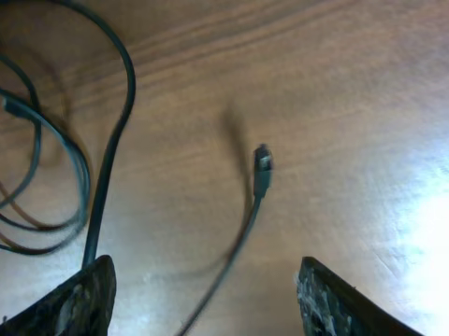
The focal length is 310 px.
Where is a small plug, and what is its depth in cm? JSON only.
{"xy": [262, 167], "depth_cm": 25.0}
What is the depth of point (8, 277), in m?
0.359
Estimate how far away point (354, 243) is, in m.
0.247
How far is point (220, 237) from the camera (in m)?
0.276
